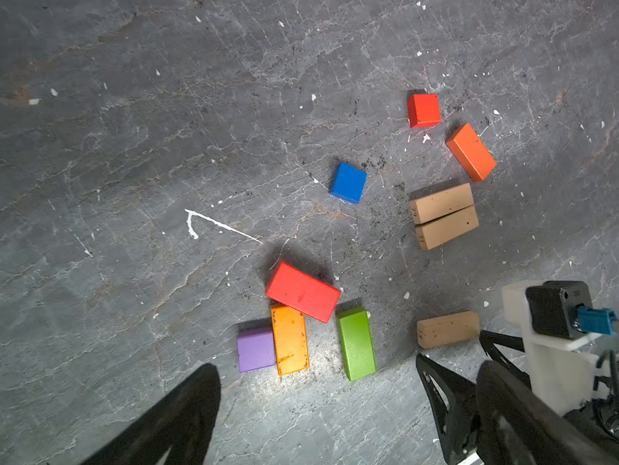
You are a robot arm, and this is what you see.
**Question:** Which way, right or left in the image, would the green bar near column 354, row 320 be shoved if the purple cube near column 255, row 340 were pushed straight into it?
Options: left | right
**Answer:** right

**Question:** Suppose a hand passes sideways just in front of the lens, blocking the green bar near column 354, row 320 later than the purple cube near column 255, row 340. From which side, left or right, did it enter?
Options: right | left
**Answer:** left

